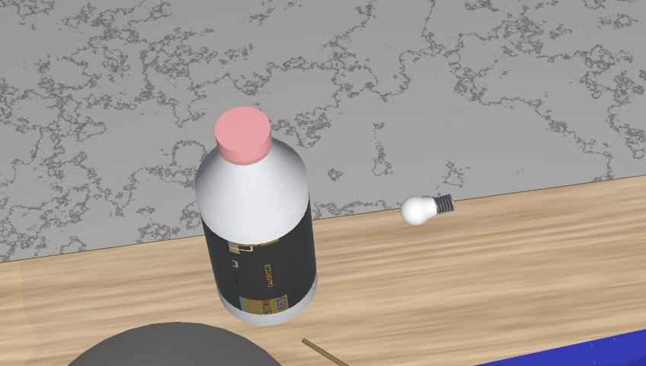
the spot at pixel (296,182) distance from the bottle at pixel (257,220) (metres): 0.03
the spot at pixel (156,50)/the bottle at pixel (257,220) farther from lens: spot at pixel (156,50)
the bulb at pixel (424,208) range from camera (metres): 0.85
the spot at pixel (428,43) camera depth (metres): 1.82
